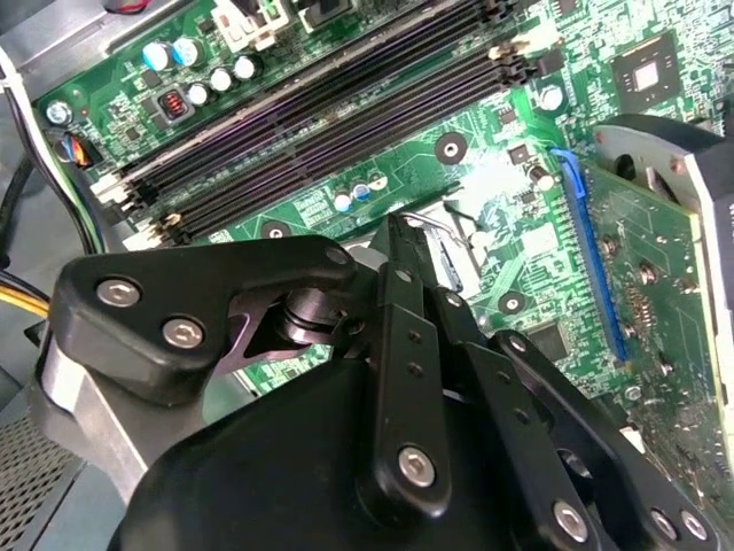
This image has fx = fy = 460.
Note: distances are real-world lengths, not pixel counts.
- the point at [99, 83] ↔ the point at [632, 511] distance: 19.2 centimeters
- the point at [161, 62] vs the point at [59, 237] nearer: the point at [161, 62]
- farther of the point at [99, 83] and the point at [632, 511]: the point at [99, 83]
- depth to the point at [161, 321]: 7.2 centimeters
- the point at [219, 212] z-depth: 17.5 centimeters
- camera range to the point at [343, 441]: 7.0 centimeters
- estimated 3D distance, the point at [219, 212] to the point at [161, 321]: 11.0 centimeters
